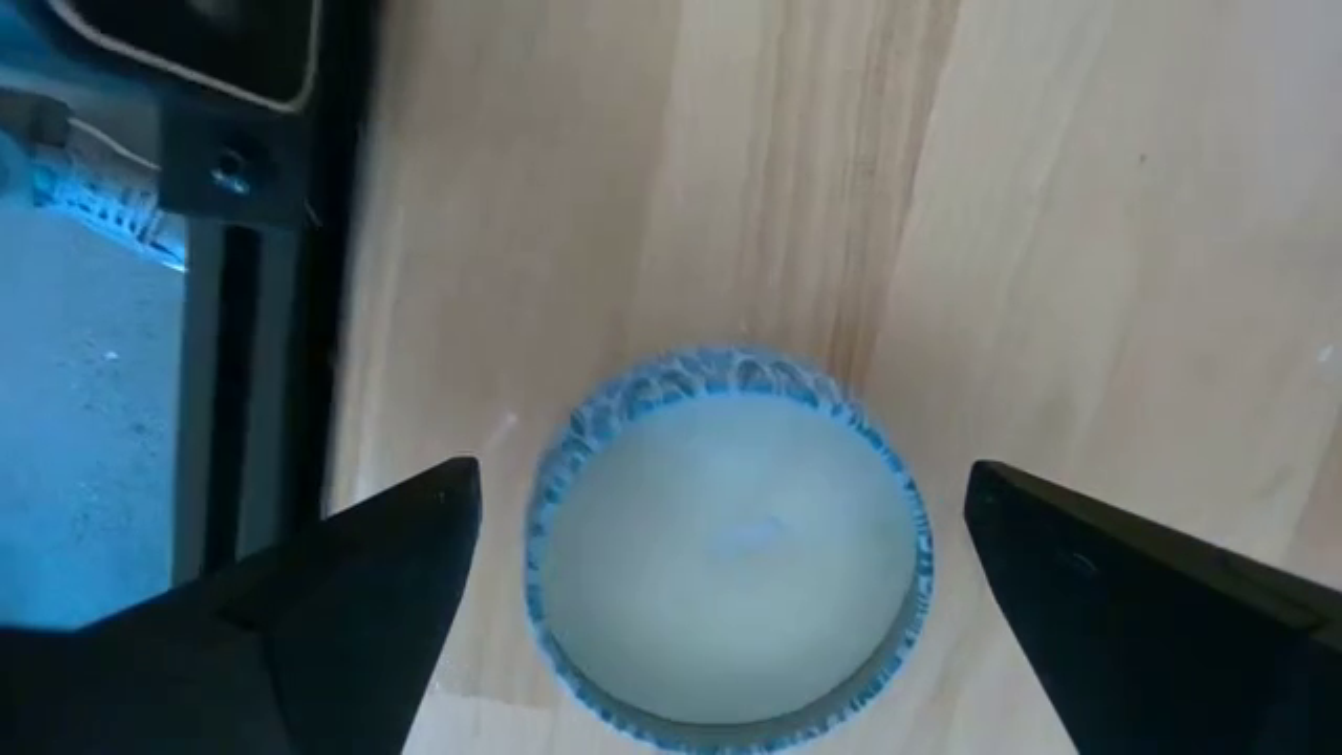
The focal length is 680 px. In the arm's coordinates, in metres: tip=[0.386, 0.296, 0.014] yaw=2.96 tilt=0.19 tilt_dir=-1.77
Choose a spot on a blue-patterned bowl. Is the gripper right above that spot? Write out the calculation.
Blue-patterned bowl: pixel (728, 533)
Spot straight below the gripper: (734, 491)
Offset right in the picture ≈ -0.002 m
Offset up in the picture ≈ -0.002 m
Picture right, in the arm's axes = (cos(yaw), sin(yaw)) = (cos(2.96), sin(2.96)) = (-0.984, 0.181)
Picture up, in the arm's axes = (-sin(yaw), cos(yaw)) = (-0.181, -0.984)
Move = offset right × picture right + offset up × picture up = -0.002 × (-0.984, 0.181) + (-0.002) × (-0.181, -0.984) = (0.002, 0.002) m
Goal = tip + move = (0.386, 0.296) + (0.002, 0.002) = (0.388, 0.298) m
Distance to move = √(0.002² + 0.002²) = 0.003 m
Lined up (within 0.02 m)? 0.003 < 0.02, so yes
